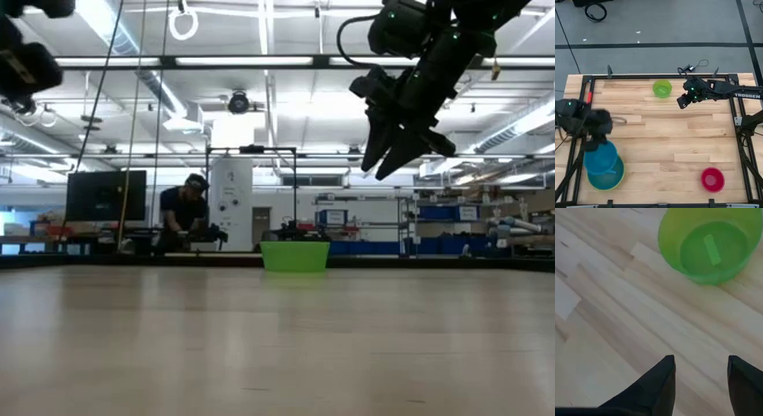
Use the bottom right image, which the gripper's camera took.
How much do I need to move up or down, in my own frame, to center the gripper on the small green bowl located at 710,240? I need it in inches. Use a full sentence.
From the hand camera's perspective, the small green bowl located at 710,240 is offset from the gripper centerline by 2.5 in up.
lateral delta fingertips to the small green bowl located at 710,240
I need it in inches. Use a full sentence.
The side offset from the fingertips to the small green bowl located at 710,240 works out to 1.1 in right.
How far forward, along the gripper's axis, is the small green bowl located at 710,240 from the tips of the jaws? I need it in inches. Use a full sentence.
Ignoring sideways offset, the small green bowl located at 710,240 is ahead of the fingertips along the approach axis by 8.2 in.
